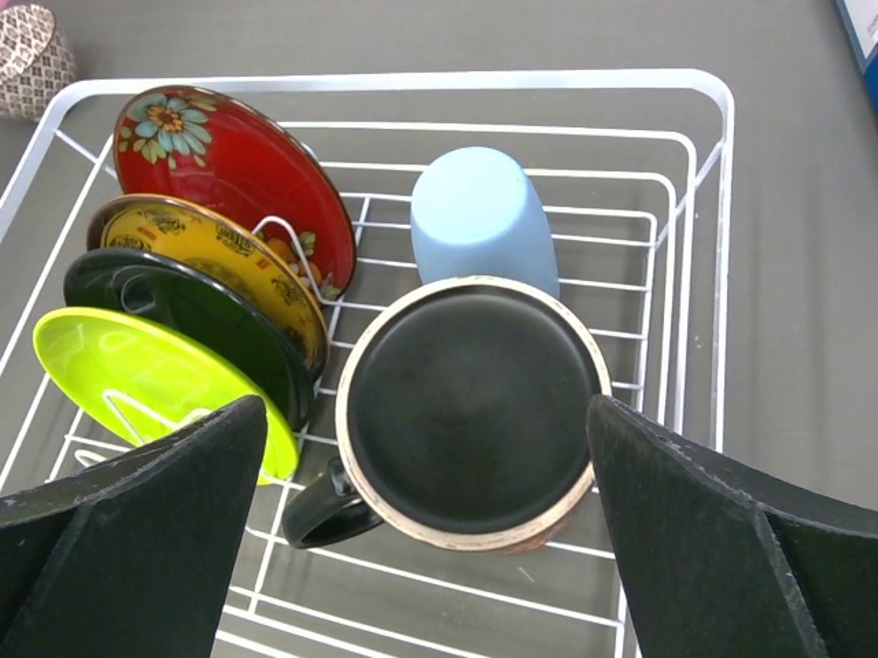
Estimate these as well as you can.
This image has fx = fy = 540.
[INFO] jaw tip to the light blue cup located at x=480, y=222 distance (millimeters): 107
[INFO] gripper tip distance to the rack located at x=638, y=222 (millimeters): 257
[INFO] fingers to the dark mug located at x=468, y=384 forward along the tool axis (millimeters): 34
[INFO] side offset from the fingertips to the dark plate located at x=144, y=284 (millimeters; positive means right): -144
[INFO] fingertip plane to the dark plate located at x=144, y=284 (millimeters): 111
